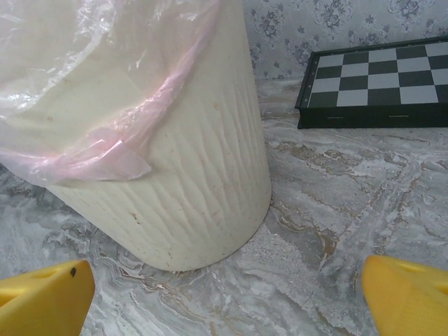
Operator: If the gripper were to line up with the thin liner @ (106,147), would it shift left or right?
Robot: left
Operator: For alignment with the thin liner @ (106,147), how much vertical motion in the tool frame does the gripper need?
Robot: up 1.5 cm
